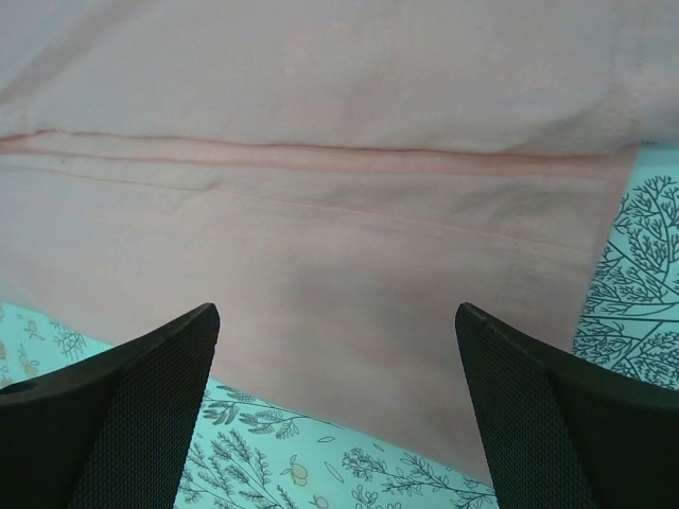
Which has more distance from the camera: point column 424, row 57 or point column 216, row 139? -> point column 216, row 139
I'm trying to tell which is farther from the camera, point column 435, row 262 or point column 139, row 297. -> point column 139, row 297
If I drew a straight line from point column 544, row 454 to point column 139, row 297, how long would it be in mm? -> around 227 mm
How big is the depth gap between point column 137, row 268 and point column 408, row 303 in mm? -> around 63 mm
